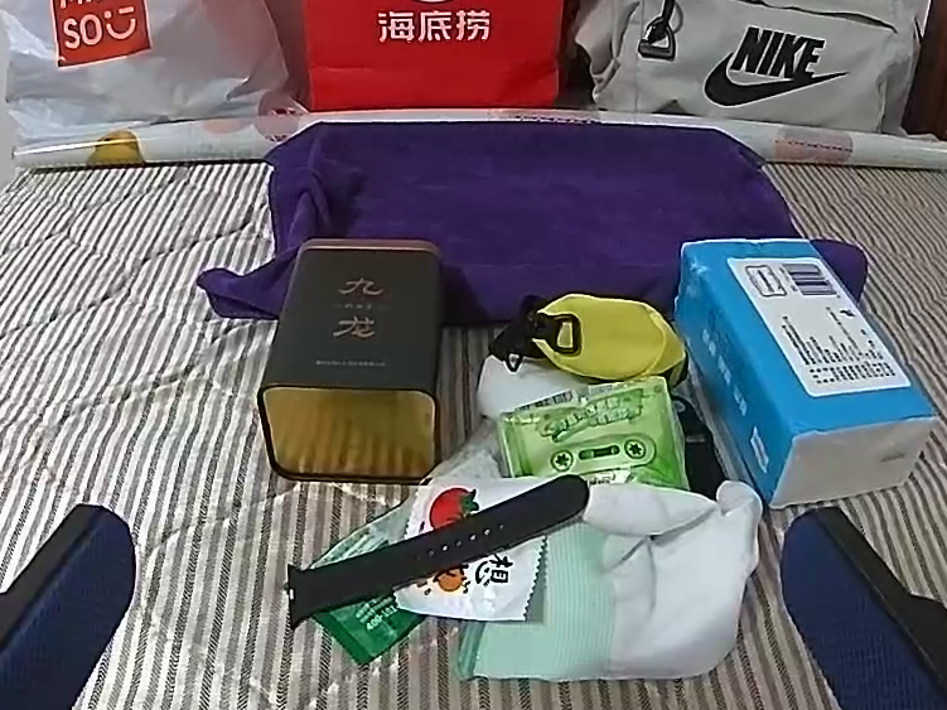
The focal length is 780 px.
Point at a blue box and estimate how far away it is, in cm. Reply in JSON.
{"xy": [820, 414], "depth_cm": 32.2}
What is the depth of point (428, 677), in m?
0.282
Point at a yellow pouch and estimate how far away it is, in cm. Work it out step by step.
Position in the image: (609, 339)
Edge pixels: (507, 327), (683, 347)
Apparent size = √((683 - 507)² + (347 - 327)²) = 177 px
Physical size ≈ 8.1 cm
Distance = focal length × physical size / apparent size = 780 × 8.1 / 177 = 35.7 cm
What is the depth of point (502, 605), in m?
0.283
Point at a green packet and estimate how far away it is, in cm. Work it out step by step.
Position in the image: (609, 430)
Edge pixels: (505, 457), (680, 430)
Apparent size = √((680 - 505)² + (457 - 430)²) = 177 px
Physical size ≈ 7.4 cm
Distance = focal length × physical size / apparent size = 780 × 7.4 / 177 = 32.6 cm
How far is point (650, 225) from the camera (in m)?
0.551
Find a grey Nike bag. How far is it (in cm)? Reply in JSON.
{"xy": [686, 27], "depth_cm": 63.8}
